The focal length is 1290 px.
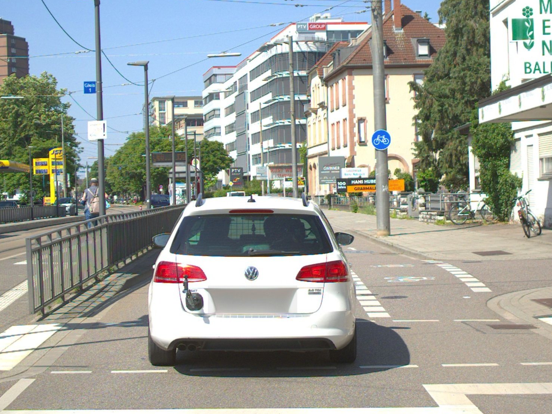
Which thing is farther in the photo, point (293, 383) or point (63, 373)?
point (63, 373)

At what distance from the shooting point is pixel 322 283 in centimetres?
983

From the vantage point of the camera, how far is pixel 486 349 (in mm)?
11951

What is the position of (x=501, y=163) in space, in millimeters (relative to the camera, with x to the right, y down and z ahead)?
(7576, -1445, 43275)

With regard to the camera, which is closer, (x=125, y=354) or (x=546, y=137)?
(x=125, y=354)

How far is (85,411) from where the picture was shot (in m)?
8.74

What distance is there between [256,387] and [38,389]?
5.51 feet

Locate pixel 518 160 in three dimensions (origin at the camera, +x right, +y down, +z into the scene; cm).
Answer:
(806, -155, 4288)

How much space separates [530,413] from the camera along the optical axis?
878cm

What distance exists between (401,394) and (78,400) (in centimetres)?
239

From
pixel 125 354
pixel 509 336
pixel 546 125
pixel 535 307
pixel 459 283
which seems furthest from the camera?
pixel 546 125

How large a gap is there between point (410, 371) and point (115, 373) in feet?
7.94

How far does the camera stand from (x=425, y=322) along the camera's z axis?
14301mm

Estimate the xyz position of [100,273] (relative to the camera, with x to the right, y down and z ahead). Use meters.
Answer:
(-2.58, 0.97, 18.82)

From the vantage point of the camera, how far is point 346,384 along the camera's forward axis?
10.0 meters

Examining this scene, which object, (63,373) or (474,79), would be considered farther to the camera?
(474,79)

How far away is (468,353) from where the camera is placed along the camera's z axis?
1168cm

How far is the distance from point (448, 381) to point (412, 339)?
2.55 metres

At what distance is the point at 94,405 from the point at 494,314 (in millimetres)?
7029

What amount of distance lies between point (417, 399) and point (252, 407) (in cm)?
124

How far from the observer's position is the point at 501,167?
141 ft

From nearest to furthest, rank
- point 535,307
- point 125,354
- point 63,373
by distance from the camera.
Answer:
point 63,373, point 125,354, point 535,307

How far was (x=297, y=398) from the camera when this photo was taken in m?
9.29
